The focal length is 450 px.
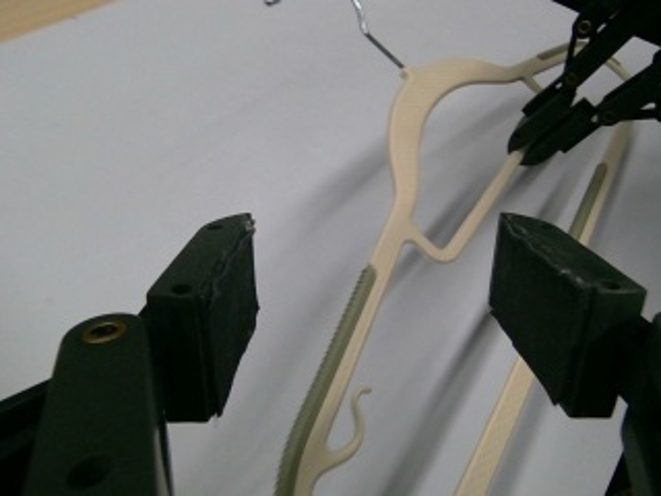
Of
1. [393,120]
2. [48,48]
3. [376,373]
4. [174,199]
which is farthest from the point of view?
[48,48]

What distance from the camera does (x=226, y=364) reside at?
86 millimetres

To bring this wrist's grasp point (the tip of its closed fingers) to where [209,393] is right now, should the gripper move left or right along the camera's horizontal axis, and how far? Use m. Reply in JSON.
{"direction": "left", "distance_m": 0.030}

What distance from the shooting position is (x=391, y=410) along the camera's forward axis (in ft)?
0.72

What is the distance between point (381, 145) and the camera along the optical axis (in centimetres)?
32.6

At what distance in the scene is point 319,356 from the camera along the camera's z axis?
232mm

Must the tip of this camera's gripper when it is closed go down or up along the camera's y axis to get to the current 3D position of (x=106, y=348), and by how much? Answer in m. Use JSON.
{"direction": "down", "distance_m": 0.020}

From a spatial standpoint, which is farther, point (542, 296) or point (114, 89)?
point (114, 89)

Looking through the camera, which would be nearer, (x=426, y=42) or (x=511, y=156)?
(x=511, y=156)

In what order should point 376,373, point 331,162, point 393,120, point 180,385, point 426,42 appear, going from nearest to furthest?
point 180,385 < point 393,120 < point 376,373 < point 331,162 < point 426,42

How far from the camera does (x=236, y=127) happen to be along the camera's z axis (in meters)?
0.32

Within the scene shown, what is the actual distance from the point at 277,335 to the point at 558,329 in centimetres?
17.4

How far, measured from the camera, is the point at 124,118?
31.6 cm

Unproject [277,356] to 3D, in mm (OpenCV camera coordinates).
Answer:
(-27, 55, 230)

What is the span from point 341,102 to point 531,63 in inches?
5.44

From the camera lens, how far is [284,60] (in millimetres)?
372

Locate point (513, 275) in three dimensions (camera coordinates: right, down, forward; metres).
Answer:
(0.039, 0.006, 0.095)

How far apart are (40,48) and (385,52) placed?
27.3cm

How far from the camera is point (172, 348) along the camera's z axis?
7.7 centimetres

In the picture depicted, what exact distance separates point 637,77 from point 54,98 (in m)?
0.36

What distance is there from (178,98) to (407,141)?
0.21m

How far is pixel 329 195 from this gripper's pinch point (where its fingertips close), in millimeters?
189

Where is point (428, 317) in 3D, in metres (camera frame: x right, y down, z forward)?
(0.055, 0.039, 0.251)

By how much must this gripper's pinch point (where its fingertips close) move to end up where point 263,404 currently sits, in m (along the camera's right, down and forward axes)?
(-0.041, 0.079, 0.109)

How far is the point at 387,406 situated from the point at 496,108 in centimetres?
26.5

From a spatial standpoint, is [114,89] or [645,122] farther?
[645,122]

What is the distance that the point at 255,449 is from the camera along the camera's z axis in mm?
205
